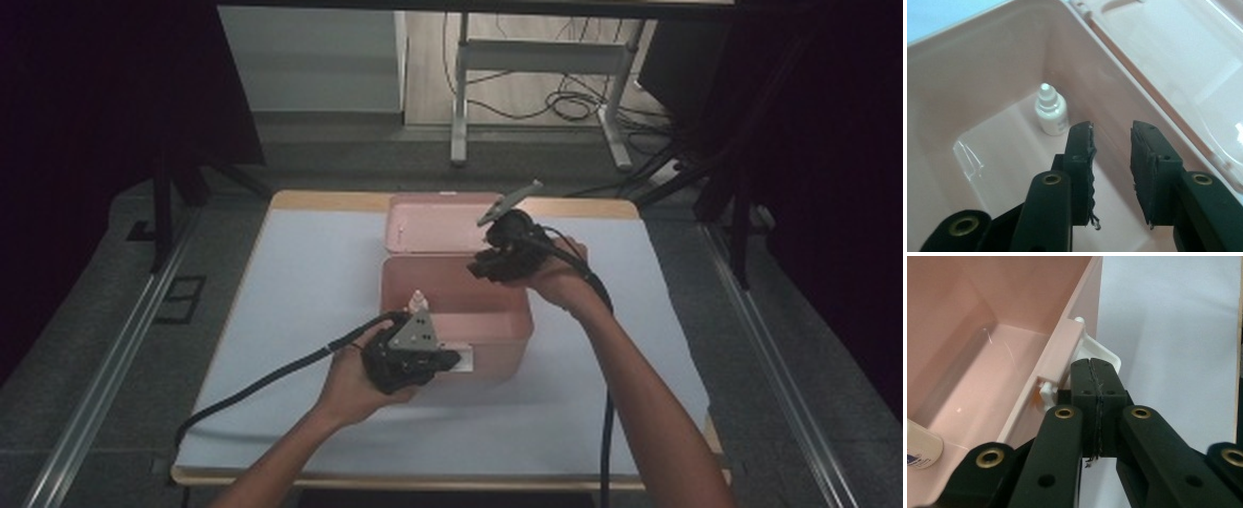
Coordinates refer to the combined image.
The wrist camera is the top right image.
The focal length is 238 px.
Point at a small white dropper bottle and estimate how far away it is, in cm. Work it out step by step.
Pixel: (1050, 111)
Edges: (1035, 111), (1066, 108)
Apparent span = sqrt((1066 - 1035)^2 + (111 - 108)^2) = 31 px
Real span ≈ 2.9 cm
Depth = focal length * real span / apparent span = 238 * 2.9 / 31 = 22.3 cm
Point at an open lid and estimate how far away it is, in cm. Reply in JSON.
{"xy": [1210, 78], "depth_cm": 21.0}
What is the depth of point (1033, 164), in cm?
25.6
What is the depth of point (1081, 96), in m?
0.26
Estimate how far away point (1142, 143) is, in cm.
8.8
